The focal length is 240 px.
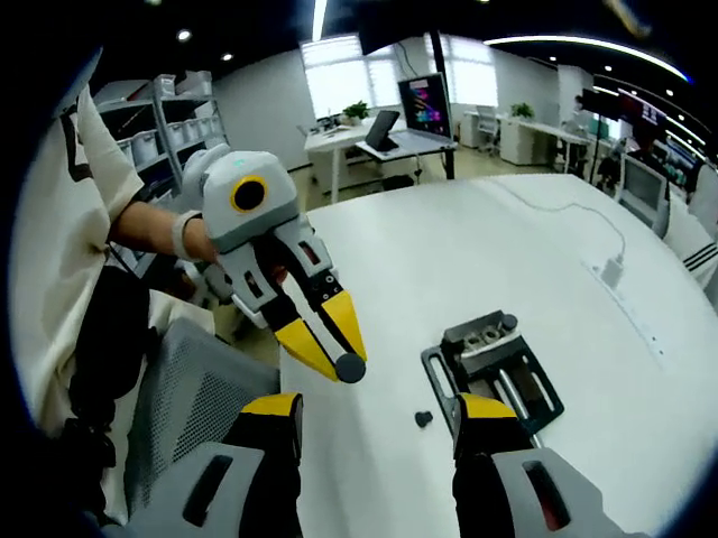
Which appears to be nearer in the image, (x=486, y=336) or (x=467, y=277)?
(x=486, y=336)

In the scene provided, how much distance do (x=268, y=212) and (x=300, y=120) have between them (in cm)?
426.4

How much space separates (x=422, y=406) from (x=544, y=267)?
32.6cm

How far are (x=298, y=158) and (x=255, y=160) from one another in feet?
14.445

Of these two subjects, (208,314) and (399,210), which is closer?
(208,314)

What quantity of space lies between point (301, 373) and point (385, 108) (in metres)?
4.388

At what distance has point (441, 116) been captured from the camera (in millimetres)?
578

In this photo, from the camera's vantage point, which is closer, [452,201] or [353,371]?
[353,371]

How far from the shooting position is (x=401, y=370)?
0.267 meters

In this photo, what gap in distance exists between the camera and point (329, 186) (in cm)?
286.0

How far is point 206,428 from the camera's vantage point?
0.568ft

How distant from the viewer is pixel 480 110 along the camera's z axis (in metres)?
2.841

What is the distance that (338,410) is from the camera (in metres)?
0.240

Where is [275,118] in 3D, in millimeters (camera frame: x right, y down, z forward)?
(-1650, -2836, 3105)

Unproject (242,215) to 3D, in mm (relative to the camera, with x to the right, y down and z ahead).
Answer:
(-89, -47, 143)

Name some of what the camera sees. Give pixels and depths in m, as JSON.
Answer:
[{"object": "loose stopper", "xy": [423, 418], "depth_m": 0.210}]

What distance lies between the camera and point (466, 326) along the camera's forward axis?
24.7 centimetres

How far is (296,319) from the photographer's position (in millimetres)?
145
